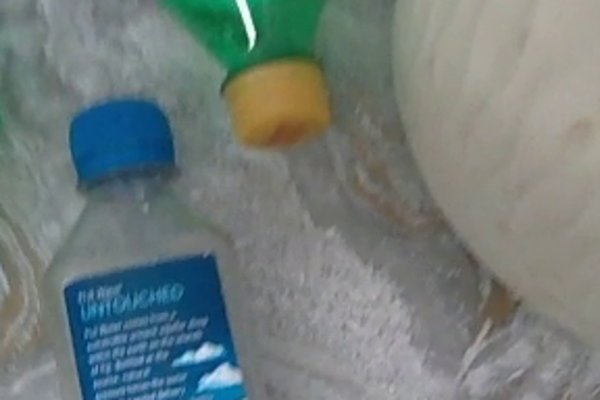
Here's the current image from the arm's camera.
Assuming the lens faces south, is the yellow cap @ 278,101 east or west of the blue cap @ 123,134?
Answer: west
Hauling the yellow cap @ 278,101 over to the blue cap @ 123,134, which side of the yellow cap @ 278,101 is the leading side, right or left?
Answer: left
